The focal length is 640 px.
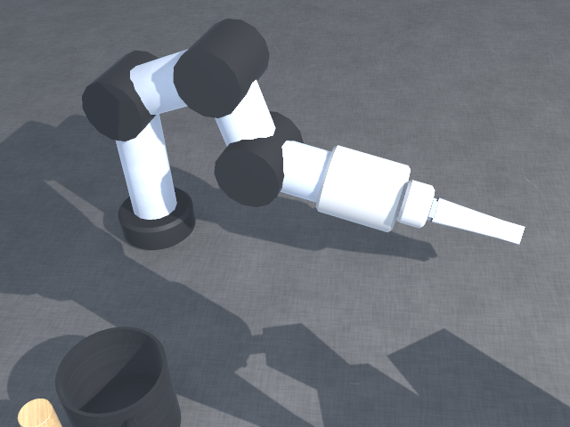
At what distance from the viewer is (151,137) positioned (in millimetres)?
699

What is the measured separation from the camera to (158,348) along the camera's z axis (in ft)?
1.82

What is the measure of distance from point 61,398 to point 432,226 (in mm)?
467

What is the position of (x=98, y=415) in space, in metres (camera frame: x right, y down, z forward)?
(-0.146, 0.158, 0.501)

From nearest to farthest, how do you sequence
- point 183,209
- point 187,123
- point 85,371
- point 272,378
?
point 85,371 → point 272,378 → point 183,209 → point 187,123

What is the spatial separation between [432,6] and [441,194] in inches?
24.95

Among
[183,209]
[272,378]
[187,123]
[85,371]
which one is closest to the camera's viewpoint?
[85,371]

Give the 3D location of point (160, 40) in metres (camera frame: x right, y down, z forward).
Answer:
(-0.242, -0.337, 1.248)

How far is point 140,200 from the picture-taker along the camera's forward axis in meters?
0.75

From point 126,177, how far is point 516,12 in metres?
0.90

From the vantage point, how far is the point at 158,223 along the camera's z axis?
29.77 inches

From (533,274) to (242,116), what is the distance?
1.203 feet

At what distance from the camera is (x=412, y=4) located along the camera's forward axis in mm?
1328

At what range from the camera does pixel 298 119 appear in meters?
0.99

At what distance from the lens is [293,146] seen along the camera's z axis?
63.8cm

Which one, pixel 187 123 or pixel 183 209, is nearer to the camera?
pixel 183 209

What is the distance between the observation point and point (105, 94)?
25.51 inches

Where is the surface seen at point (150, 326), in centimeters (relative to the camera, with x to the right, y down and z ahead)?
(-14.2, 11.9, 67.9)

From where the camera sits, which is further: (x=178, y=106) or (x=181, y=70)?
(x=178, y=106)

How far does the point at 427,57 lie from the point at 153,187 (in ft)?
2.03

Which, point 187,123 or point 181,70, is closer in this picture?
point 181,70

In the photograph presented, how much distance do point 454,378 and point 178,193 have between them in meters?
0.40

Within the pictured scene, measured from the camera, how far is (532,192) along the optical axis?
82.3 cm
